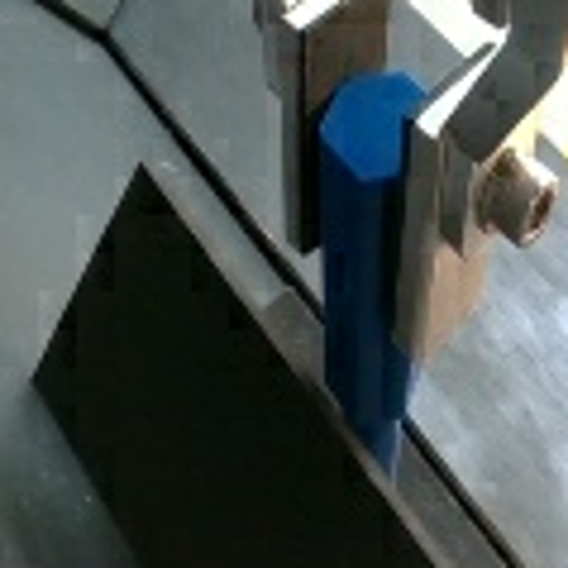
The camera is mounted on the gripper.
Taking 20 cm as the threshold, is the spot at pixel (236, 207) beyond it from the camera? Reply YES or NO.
YES
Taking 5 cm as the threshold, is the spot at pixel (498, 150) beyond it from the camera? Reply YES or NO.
YES
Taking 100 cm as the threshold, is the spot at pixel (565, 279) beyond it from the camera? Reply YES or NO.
NO
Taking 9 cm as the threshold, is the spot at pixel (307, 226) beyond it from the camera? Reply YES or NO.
YES
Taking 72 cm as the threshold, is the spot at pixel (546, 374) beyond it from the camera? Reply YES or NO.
NO
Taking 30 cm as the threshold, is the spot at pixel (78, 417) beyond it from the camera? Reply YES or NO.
NO
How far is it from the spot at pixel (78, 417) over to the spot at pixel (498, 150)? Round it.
Looks like 11 cm.
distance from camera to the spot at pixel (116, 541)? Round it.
Somewhere near 16 cm.
